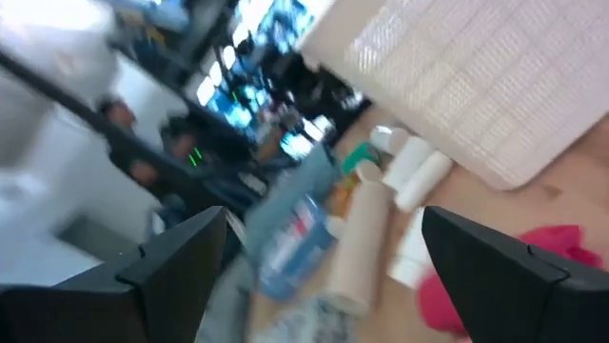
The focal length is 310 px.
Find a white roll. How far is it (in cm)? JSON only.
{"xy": [434, 170], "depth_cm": 34.9}
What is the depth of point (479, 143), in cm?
23.4
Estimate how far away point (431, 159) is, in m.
0.358
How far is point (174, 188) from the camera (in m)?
0.768
